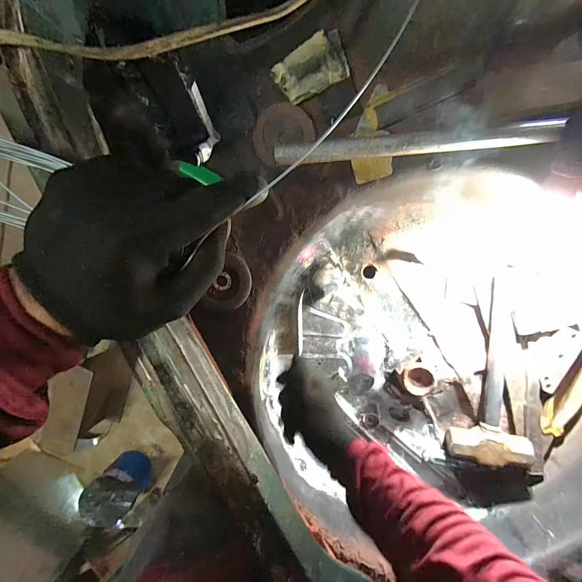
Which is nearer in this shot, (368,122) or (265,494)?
(265,494)

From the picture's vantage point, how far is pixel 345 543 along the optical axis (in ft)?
1.690

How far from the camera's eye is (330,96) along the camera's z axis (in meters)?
0.438

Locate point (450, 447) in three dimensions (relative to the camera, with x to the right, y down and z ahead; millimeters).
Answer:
(292, 286, 581)

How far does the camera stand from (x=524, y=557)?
0.489 m

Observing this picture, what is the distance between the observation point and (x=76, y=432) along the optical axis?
112.8cm

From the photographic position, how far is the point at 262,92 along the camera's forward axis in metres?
0.443

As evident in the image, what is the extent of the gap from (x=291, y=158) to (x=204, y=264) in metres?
0.273

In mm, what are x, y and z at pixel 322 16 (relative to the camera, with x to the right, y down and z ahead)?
(41, -351, 407)

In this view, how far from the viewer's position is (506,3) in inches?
13.85

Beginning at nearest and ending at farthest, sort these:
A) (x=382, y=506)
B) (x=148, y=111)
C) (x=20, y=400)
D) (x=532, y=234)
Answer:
(x=20, y=400) < (x=382, y=506) < (x=148, y=111) < (x=532, y=234)

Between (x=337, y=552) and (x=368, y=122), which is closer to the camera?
(x=368, y=122)

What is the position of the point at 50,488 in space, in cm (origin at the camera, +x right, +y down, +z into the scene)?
(-99.4, 81.8, 131.7)

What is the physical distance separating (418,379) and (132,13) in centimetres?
58.1

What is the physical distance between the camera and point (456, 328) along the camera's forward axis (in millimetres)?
590

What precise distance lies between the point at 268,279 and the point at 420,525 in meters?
0.337

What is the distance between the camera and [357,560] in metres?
0.505

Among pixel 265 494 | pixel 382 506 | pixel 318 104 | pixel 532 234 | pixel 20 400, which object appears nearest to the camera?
pixel 20 400

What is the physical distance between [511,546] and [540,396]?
0.246 m

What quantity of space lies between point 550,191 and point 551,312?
241 mm

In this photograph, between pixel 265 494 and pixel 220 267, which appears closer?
pixel 220 267

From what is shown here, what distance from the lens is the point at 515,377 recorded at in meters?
0.569

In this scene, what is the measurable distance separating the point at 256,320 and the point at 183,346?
0.249 metres
